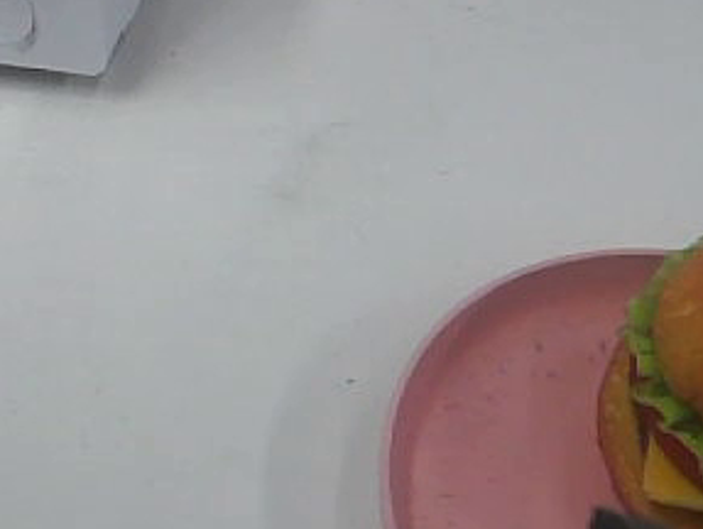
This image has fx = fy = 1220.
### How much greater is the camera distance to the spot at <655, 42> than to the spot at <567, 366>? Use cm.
Around 14 centimeters deeper.

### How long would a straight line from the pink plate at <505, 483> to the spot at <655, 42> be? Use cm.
Close to 27 centimeters.

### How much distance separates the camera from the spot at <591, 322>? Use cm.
About 46 centimeters.

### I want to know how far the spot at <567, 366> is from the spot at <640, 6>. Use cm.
Best guess: 24 centimeters.

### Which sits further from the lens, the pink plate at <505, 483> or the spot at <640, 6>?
The spot at <640, 6> is further away.

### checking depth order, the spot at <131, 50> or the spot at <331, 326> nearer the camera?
The spot at <331, 326> is nearer.

